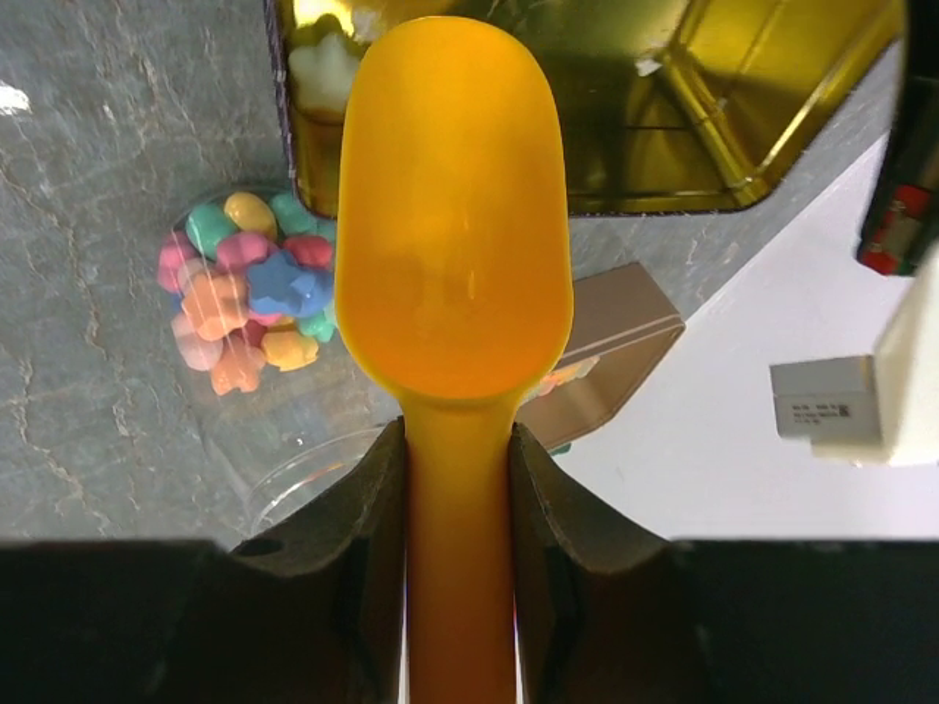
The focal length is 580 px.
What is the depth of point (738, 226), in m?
0.471
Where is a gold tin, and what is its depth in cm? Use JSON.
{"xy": [693, 101], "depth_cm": 22.7}
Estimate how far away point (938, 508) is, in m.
0.473
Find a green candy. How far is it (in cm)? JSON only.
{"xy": [210, 226], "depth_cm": 20.4}
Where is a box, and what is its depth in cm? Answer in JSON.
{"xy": [627, 323], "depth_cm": 40.3}
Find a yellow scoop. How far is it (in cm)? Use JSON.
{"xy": [455, 294], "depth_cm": 11.2}
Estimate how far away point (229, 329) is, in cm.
19.7
